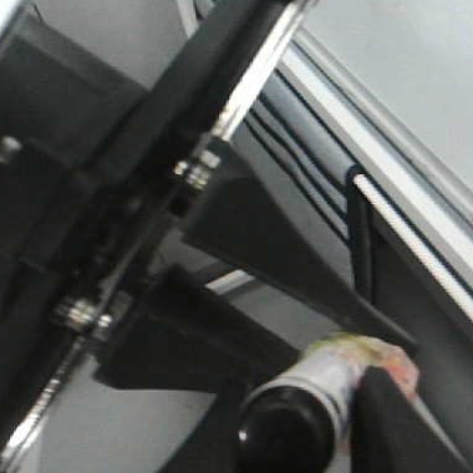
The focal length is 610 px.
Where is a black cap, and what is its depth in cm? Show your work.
Position in the image: (286, 435)
Edge pixels: (239, 436), (334, 436)
Size in pixels = 334 - 239 = 95 px
Physical size ≈ 1.4 cm
Distance = focal length × physical size / size in pixels = 610 × 1.4 / 95 = 9.0 cm
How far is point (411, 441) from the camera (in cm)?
8.6
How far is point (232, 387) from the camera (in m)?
0.103
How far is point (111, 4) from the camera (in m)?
0.809
